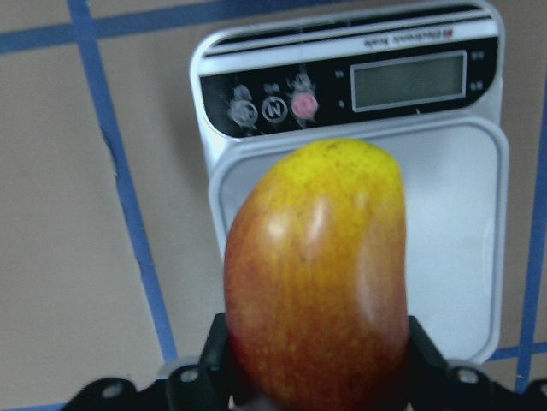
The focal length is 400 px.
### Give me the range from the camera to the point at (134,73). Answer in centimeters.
20.6cm

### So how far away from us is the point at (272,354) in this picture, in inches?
4.6in

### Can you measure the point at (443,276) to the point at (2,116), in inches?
10.1in

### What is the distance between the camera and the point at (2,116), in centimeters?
20.8cm

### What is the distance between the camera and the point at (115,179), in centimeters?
22.7cm

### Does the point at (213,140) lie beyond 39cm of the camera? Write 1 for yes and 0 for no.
0

